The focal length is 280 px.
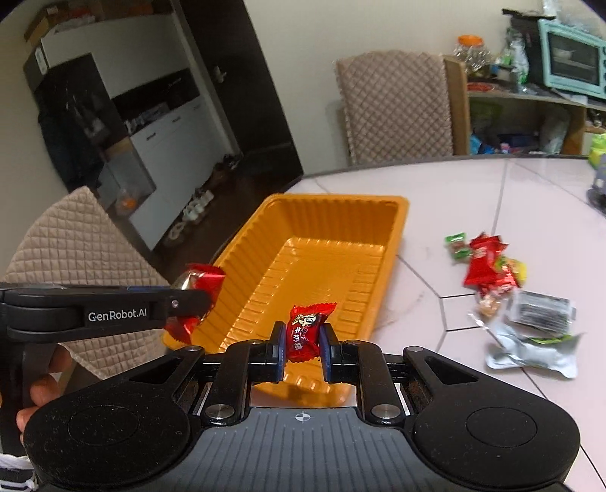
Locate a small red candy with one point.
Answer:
[305, 333]

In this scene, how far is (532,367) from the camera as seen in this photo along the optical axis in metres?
0.199

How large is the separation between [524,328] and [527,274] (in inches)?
3.41

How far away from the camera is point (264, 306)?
1.196ft

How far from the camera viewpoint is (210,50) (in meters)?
2.248

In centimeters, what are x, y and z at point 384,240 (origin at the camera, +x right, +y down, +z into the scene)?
(11.0, -2.9, 37.2)

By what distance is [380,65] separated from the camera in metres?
0.848

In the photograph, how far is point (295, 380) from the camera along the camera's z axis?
26.4 centimetres

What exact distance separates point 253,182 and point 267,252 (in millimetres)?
2213

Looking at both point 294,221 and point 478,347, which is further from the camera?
point 294,221

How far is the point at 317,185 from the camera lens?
0.559m

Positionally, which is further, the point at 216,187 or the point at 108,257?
the point at 216,187

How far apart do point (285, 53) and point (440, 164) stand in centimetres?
99.0

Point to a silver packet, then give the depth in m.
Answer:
[530, 349], 0.192 m

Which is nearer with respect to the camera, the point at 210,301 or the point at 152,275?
the point at 210,301

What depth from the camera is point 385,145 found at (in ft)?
3.427

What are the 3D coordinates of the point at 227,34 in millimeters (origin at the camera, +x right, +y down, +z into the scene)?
(-769, -2300, 2095)

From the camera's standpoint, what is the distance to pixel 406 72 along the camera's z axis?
33.01 inches

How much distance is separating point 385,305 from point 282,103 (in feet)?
4.098
